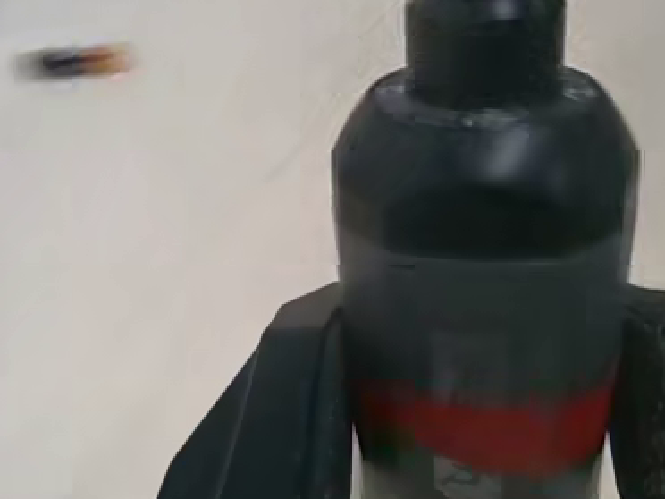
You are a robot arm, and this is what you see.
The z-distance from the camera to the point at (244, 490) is 6 cm.
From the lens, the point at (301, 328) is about 8 cm away.
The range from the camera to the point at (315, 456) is 7 cm.
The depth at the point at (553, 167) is 6 cm.
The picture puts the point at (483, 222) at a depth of 6 cm.
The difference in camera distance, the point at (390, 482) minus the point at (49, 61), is -30 cm.
